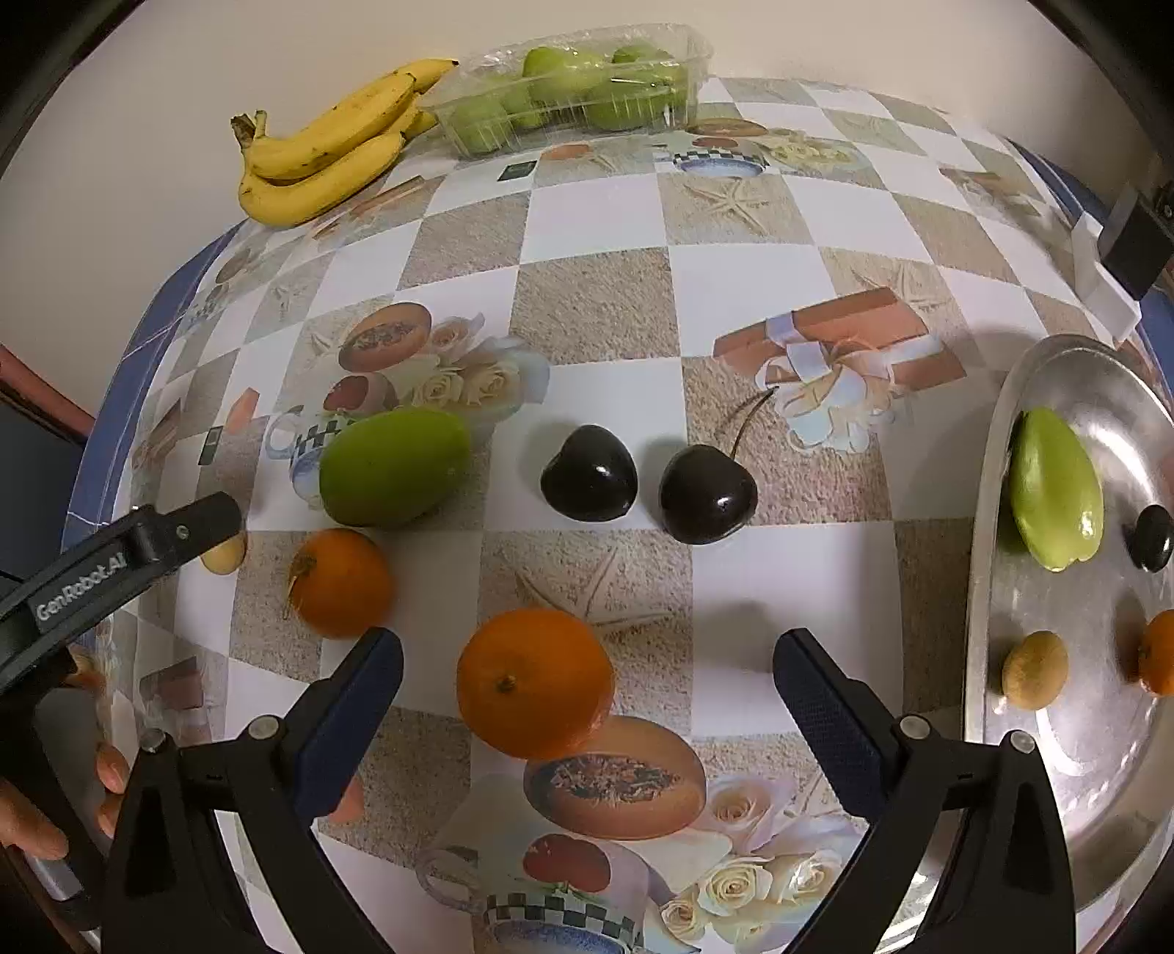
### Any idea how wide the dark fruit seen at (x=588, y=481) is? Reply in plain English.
Around 2.5 centimeters across.

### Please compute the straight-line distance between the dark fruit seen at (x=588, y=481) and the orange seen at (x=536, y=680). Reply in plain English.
Close to 5.4 centimeters.

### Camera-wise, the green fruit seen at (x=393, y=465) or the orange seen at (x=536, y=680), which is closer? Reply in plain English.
The orange is closer to the camera.

